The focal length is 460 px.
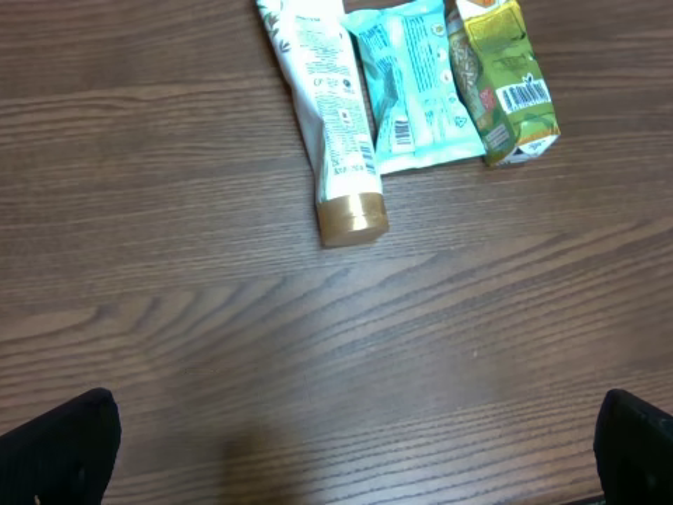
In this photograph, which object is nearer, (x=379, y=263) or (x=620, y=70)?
(x=379, y=263)

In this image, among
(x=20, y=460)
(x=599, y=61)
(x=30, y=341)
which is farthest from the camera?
(x=599, y=61)

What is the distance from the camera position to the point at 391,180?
14.09 inches

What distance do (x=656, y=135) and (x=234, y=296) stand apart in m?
0.38

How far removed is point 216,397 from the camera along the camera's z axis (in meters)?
0.33

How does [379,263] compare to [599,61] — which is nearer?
[379,263]

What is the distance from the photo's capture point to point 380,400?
339mm

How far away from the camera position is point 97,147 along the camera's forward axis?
1.126 feet

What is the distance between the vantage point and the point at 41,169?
338 millimetres

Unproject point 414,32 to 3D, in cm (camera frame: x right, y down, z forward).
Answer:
(5.9, -16.7, 34.4)

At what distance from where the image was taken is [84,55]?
1.149 ft

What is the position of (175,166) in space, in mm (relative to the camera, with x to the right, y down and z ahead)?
(-121, -65, 346)

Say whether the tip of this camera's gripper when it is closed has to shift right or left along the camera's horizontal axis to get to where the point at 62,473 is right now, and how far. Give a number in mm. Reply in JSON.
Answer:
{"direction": "left", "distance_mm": 50}

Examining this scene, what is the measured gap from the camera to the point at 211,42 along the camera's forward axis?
0.36 metres

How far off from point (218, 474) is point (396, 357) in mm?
153

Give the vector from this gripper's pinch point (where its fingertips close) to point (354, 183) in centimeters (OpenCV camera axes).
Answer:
(1.0, -8.0, 21.1)

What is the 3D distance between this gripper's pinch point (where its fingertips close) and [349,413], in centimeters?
25.6

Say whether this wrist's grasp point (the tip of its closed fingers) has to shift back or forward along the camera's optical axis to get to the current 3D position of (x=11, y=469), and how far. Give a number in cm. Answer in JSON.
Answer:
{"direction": "back", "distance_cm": 2.6}

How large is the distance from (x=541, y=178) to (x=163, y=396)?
0.34m

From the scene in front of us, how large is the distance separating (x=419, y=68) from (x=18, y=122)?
30.1cm

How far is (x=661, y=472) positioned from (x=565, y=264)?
32.4cm

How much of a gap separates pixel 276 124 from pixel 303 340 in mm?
167

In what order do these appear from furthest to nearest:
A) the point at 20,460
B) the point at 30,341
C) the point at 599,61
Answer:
the point at 599,61 → the point at 30,341 → the point at 20,460

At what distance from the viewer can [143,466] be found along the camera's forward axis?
1.056 ft

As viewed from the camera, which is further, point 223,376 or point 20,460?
point 223,376

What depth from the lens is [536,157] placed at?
36.9cm

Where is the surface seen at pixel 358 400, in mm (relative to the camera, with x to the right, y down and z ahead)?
(16, 110, 338)
